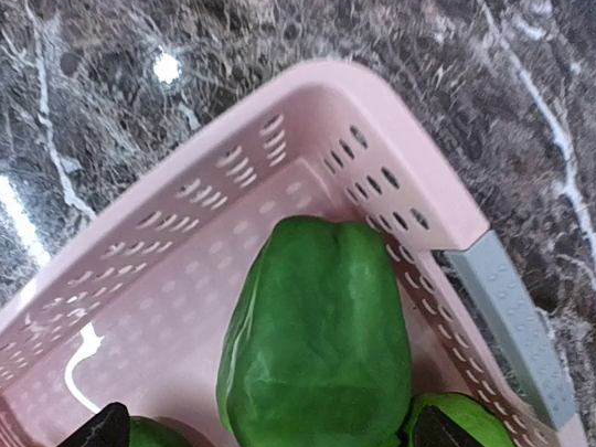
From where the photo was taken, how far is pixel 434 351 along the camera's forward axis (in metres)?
0.17

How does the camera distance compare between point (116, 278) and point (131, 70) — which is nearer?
point (116, 278)

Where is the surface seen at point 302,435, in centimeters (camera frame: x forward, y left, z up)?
(10.3, -0.2, -6.4)

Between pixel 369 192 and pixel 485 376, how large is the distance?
0.308ft

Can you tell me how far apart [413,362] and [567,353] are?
4.36 inches

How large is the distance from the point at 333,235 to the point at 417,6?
144mm

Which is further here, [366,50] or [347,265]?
[366,50]

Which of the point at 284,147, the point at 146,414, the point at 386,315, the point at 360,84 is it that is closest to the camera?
the point at 360,84

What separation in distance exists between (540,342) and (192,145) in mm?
114

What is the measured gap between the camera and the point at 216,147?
92 mm

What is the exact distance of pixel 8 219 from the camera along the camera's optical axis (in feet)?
0.55

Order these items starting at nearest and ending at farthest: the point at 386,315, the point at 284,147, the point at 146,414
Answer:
the point at 386,315
the point at 284,147
the point at 146,414

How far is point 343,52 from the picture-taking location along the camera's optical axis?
0.18m

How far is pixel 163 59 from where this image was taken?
172 millimetres

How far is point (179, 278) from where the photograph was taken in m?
0.17

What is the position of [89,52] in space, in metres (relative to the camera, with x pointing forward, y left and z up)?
(0.170, 0.111, 0.095)

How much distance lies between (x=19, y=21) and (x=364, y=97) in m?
0.22

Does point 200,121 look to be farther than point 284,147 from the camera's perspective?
Yes

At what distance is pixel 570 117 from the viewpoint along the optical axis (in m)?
0.18

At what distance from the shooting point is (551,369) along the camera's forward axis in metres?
0.10

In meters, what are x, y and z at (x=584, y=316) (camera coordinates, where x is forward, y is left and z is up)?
(0.184, -0.179, -0.055)

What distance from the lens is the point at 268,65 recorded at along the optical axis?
6.87 inches

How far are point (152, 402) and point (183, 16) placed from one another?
0.662 ft
